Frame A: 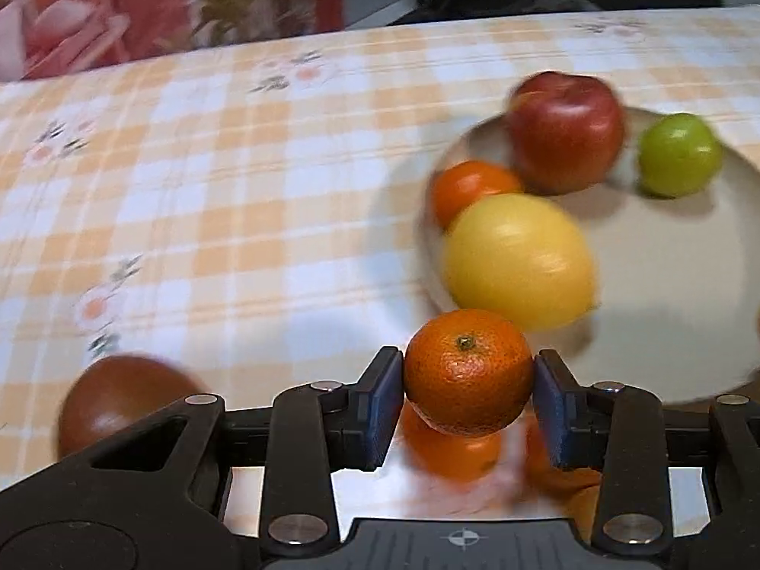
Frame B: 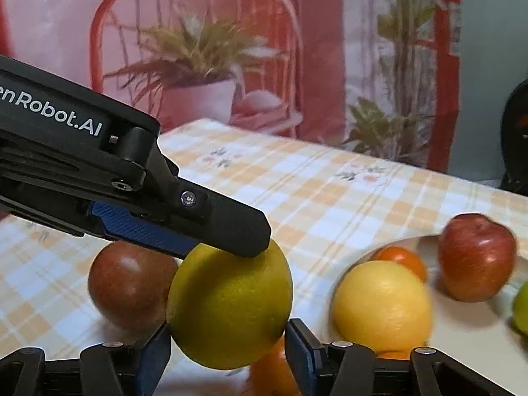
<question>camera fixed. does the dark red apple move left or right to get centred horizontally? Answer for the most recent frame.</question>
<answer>Right.</answer>
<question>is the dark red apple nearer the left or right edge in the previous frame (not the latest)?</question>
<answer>Right.</answer>
